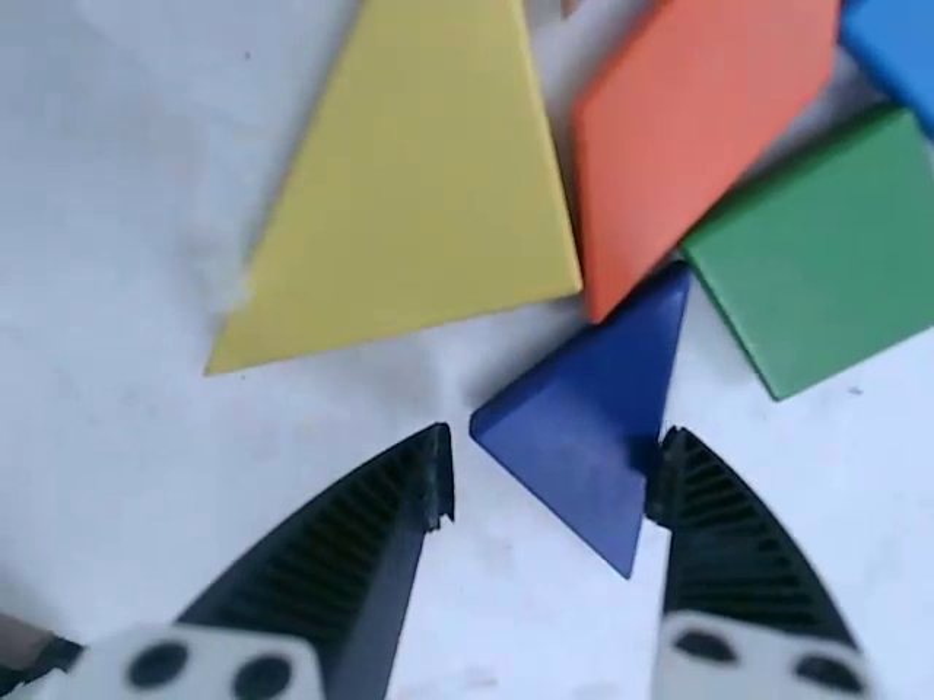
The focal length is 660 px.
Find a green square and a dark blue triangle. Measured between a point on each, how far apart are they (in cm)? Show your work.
Green square: pixel (817, 248), depth ≈ 11.9 cm
Dark blue triangle: pixel (584, 425), depth ≈ 13.5 cm
Difference across the image ≈ 5.1 cm
Depth difference = 13.5 − 11.9 = 1.6 cm
Straight-line distance = √(difference across the image² + depth difference²) = √(5.1² + 1.6²) = 5.3 cm
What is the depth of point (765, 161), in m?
0.120
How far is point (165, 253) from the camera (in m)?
0.128
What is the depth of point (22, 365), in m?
0.138
